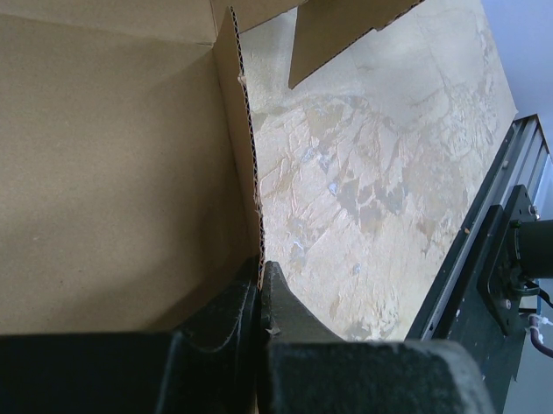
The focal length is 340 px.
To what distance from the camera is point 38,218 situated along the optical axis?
0.373ft

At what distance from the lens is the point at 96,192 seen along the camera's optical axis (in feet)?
0.414

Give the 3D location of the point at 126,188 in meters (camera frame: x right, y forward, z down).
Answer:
(-0.058, 0.133, -0.007)

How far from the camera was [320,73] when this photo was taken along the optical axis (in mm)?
221

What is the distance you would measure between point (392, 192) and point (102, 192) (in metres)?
0.198

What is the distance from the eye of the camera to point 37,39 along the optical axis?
0.122 meters

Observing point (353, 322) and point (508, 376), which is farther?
point (508, 376)

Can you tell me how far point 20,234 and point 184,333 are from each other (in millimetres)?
75

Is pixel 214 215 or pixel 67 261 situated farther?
pixel 214 215

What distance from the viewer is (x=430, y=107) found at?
0.317 metres

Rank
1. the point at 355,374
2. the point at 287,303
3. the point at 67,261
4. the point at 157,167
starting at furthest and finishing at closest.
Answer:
the point at 157,167 > the point at 67,261 > the point at 287,303 > the point at 355,374

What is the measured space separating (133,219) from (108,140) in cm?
3.2

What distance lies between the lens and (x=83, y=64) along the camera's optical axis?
0.130m

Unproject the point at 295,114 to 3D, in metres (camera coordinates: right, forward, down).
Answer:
(0.011, 0.201, -0.054)

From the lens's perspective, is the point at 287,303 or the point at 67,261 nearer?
the point at 287,303

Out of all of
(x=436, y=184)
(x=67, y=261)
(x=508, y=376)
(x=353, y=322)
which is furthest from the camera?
(x=508, y=376)

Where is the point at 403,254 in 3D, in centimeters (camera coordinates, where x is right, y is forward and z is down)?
(9.5, 25.3, 3.5)

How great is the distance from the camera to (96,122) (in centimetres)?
13.0

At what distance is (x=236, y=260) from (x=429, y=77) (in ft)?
0.910

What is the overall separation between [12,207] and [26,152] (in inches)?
0.75

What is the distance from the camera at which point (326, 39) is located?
0.163m

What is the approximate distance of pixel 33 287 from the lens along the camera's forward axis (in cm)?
11.1

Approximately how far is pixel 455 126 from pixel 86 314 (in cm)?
36.0
